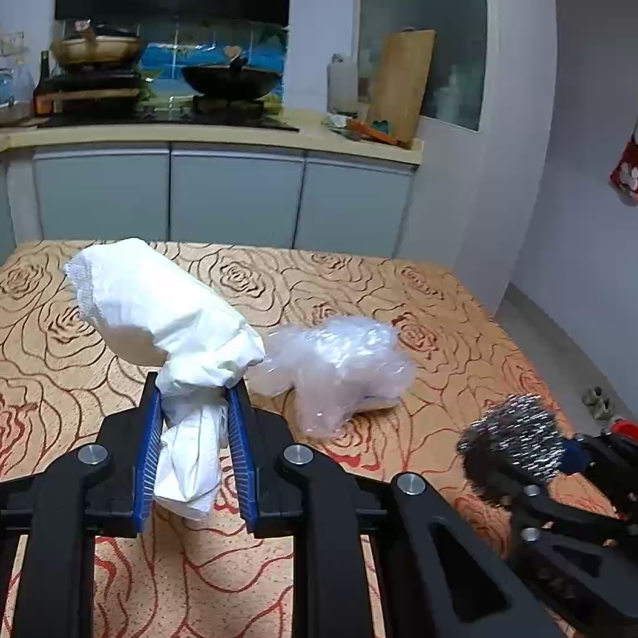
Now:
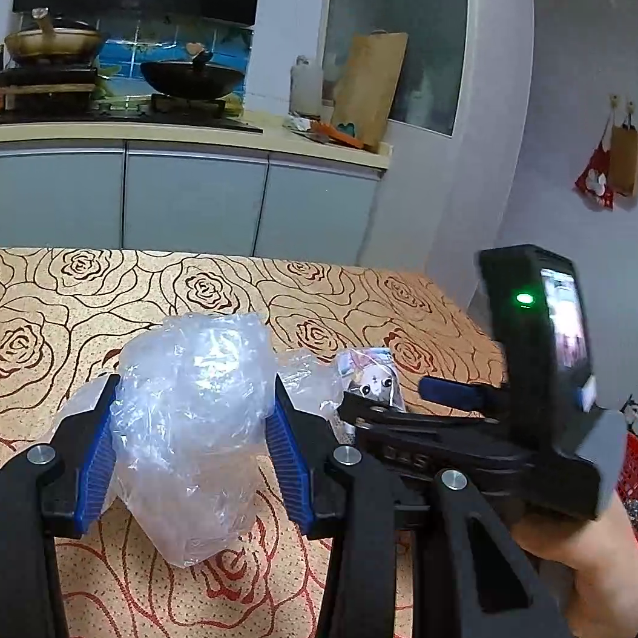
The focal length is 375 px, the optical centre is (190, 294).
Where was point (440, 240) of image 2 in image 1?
[470, 233]
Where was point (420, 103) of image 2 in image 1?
[449, 99]
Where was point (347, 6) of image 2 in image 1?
[377, 4]
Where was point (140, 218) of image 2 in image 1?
[186, 213]
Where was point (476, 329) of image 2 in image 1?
[486, 316]
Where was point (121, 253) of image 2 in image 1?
[166, 245]
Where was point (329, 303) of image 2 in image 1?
[346, 289]
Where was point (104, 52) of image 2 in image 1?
[146, 57]
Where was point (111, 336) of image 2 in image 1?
hidden
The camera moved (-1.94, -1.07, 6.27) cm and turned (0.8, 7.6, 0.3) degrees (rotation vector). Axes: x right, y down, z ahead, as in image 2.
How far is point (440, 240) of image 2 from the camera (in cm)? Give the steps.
Match in image 1: (470, 233)
Lens distortion: too large to triangulate
Estimated depth ~ 80.2 cm
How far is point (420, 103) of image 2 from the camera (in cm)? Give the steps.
Match in image 1: (449, 99)
Lens distortion: too large to triangulate
Estimated depth ~ 78.6 cm
